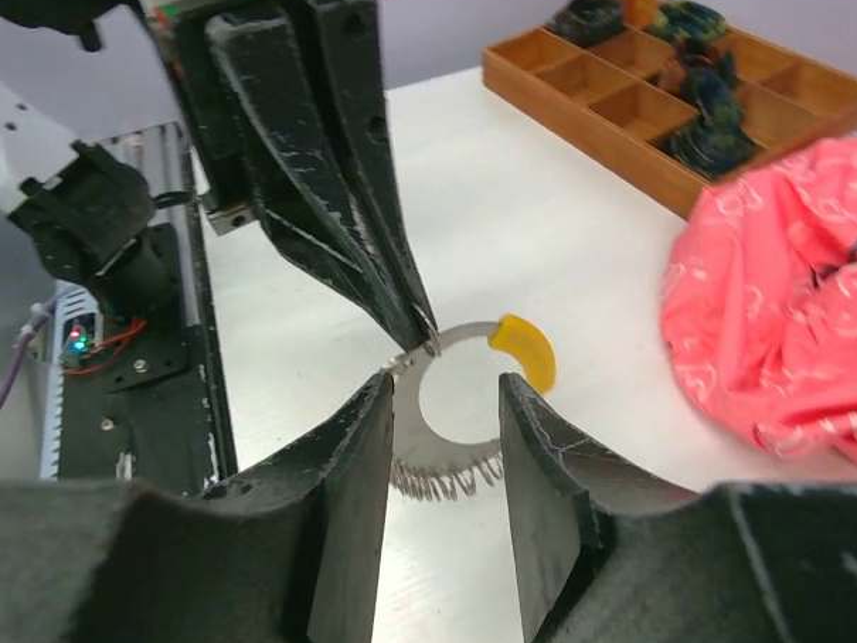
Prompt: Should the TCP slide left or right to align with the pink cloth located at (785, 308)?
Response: Right

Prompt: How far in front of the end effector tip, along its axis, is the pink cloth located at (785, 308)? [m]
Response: Approximately 0.200 m

